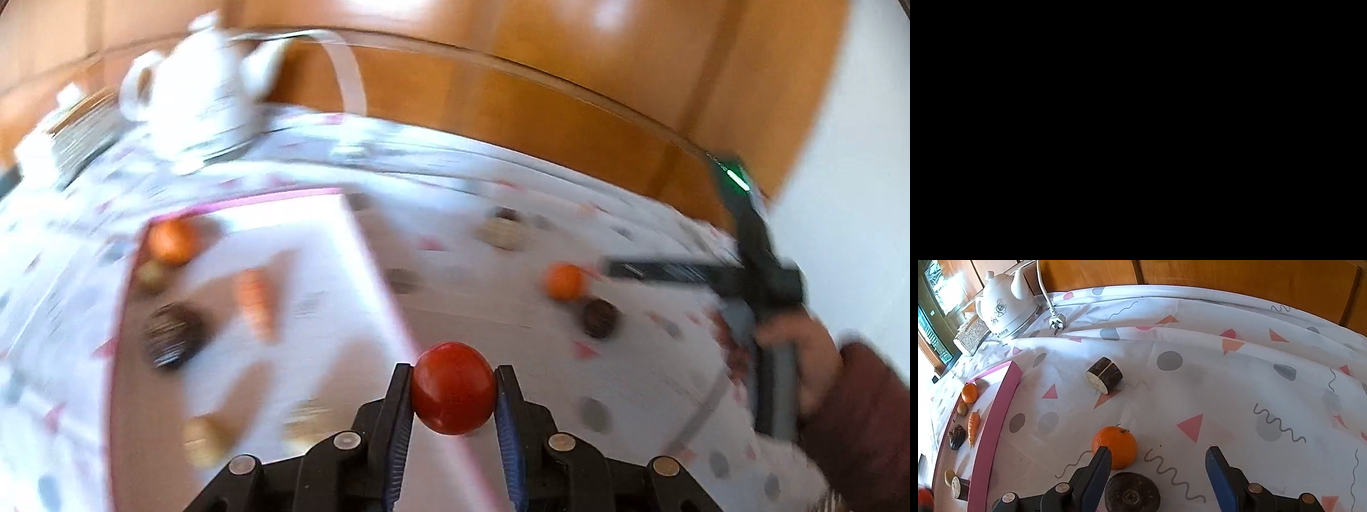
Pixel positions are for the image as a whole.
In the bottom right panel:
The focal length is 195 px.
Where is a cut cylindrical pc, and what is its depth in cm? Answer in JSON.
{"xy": [1104, 375], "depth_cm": 19.6}
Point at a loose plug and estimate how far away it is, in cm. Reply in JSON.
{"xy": [1057, 323], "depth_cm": 31.5}
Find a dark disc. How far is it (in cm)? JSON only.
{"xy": [1133, 497], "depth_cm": 13.2}
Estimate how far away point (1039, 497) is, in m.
0.070
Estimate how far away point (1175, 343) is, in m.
0.227
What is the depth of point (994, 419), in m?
0.192
